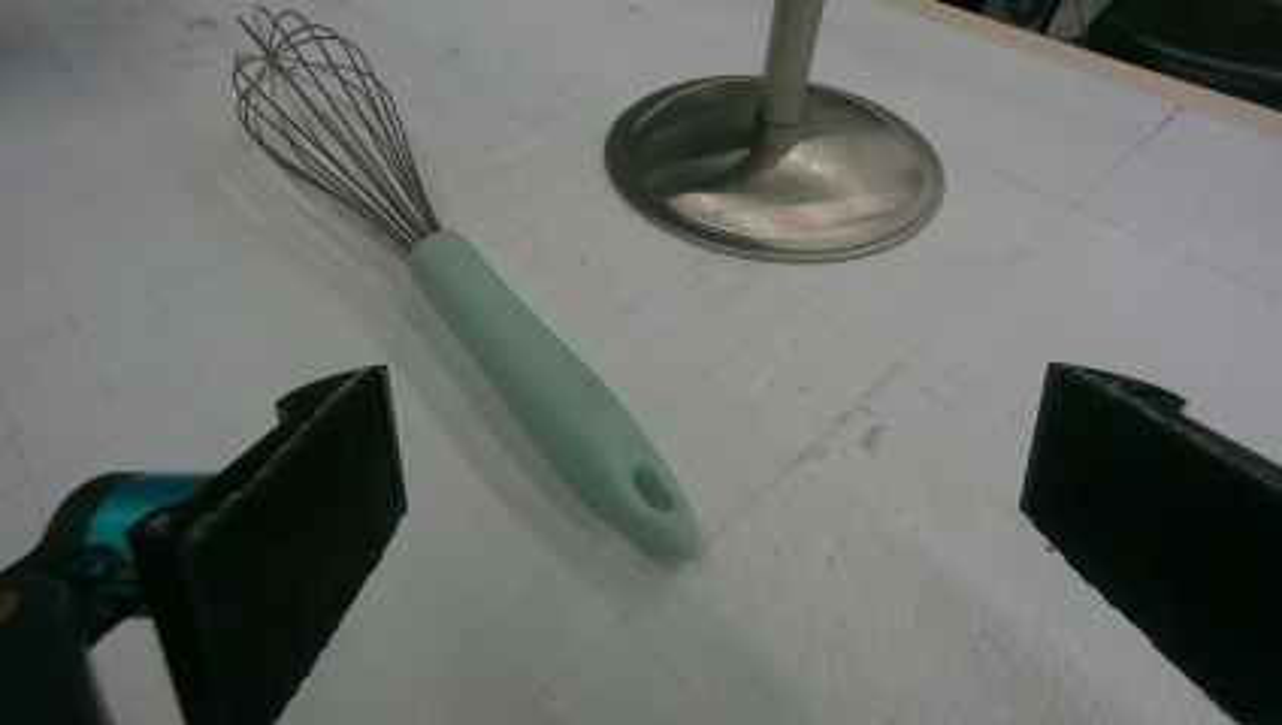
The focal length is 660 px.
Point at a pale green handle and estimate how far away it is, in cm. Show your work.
Location: (582, 427)
Opposite edges: (524, 425), (590, 372)
Size in the image = sqrt((590 - 524)^2 + (425 - 372)^2) = 85 px
Actual size ≈ 2.3 cm
Depth = focal length * actual size / size in the image = 660 * 2.3 / 85 = 17.9 cm
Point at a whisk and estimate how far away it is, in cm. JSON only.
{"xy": [312, 107], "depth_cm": 31.5}
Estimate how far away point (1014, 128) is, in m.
0.314
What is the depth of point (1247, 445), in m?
0.191
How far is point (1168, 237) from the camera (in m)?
0.258
